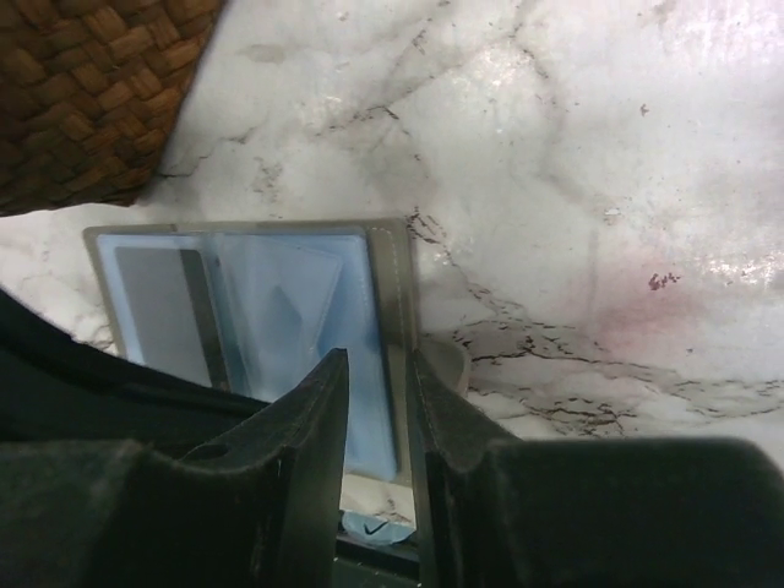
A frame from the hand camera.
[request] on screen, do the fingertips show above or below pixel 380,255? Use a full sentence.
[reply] The fingertips appear below pixel 380,255 in the picture.
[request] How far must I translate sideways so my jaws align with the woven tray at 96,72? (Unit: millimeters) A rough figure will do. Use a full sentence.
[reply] Measured sideways from the fingers, the position of the woven tray at 96,72 is 81 mm left.
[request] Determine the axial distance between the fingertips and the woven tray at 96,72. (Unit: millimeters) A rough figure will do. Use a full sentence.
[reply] The along-axis distance from the fingertips to the woven tray at 96,72 works out to 59 mm.
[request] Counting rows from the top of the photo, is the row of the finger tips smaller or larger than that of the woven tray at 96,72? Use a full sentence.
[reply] The row number is larger for the finger tips.
